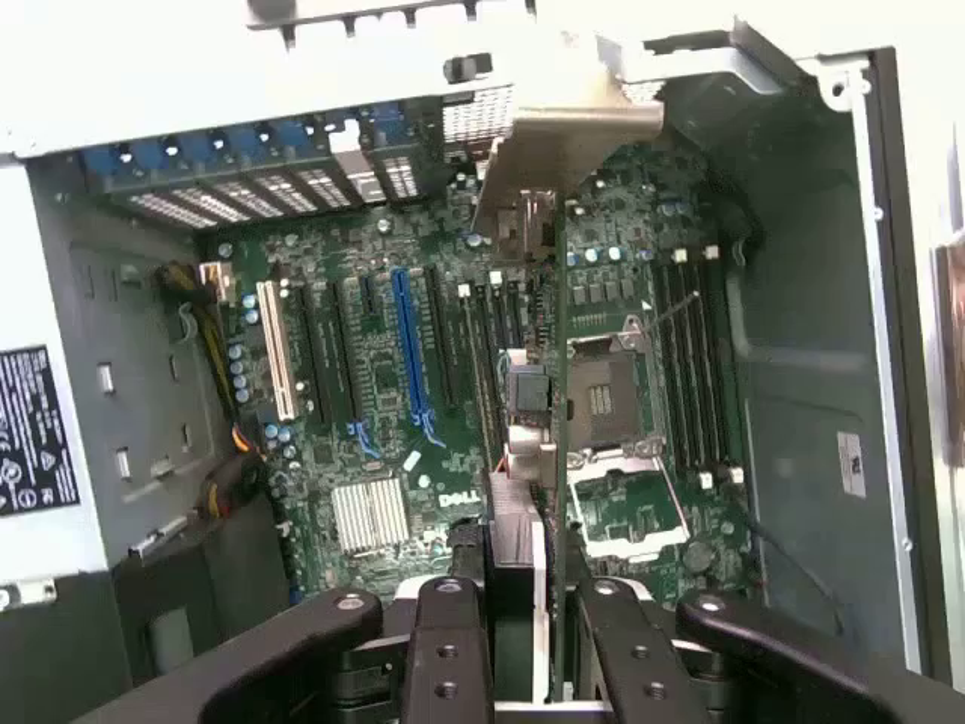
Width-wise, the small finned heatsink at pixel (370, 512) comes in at 4.5 centimetres.
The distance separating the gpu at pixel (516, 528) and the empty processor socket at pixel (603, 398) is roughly 26.9 centimetres.
